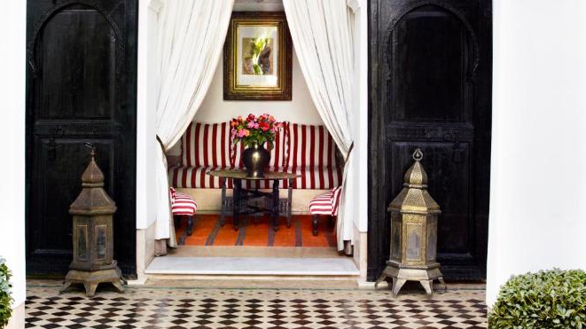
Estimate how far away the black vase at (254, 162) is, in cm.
894.9
